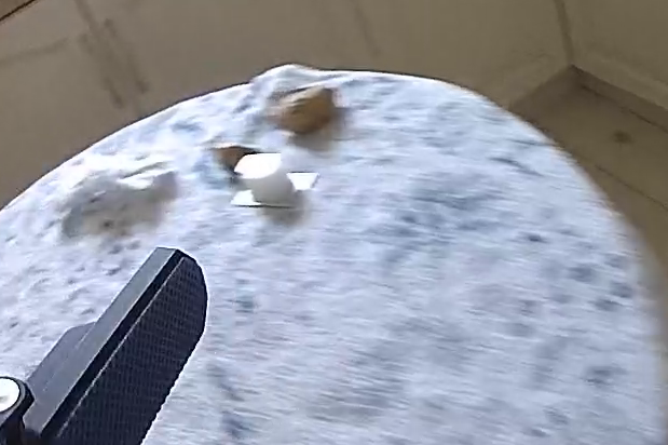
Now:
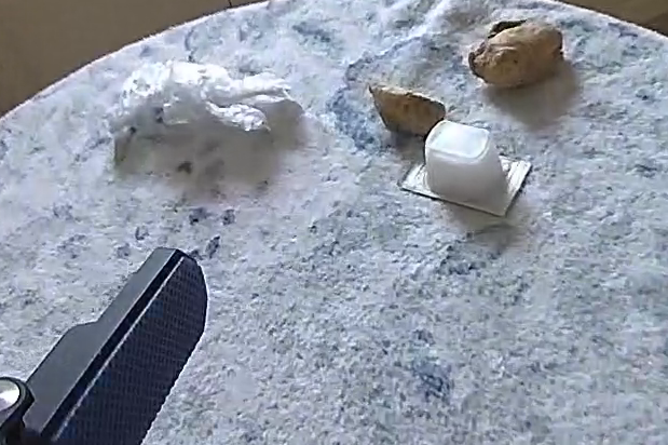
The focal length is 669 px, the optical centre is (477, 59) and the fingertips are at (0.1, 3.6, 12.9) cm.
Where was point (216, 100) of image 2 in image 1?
[120, 176]
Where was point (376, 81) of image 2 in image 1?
[218, 145]
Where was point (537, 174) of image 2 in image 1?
[320, 180]
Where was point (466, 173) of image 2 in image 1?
[265, 184]
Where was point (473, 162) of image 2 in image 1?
[268, 176]
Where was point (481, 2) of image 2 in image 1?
[292, 83]
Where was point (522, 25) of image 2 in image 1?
[307, 89]
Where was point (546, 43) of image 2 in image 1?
[321, 97]
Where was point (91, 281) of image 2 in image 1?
[53, 303]
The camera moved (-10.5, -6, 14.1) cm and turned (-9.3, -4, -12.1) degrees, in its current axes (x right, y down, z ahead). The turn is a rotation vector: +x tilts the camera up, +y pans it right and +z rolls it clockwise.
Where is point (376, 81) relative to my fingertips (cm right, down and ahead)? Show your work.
In image 1: (218, 145)
Lens distortion: too large to triangulate
Estimated depth ≈ 34.1 cm
Right of the camera = (x - centre x) · depth / focal length = (376 - 477) · 34.1 / 669 = -5.1 cm
Down from the camera = (y - centre y) · depth / focal length = (81 - 59) · 34.1 / 669 = 1.1 cm
From the fingertips = (right, down, depth) - fingertips = (-5.1, 1.1, 34.1) - (0.1, 3.6, 12.9) = (-5.2, -2.5, 21.2) cm
Is that point where the fingertips would close? no
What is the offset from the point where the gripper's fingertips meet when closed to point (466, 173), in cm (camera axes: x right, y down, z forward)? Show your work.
In image 1: (265, 184)
Lens distortion: too large to triangulate
Estimated depth ≈ 26.5 cm
Right of the camera = (x - centre x) · depth / focal length = (466 - 477) · 26.5 / 669 = -0.4 cm
Down from the camera = (y - centre y) · depth / focal length = (173 - 59) · 26.5 / 669 = 4.5 cm
From the fingertips = (right, down, depth) - fingertips = (-0.4, 4.5, 26.5) - (0.1, 3.6, 12.9) = (-0.5, 0.9, 13.6) cm
Is that point where the fingertips would close? no
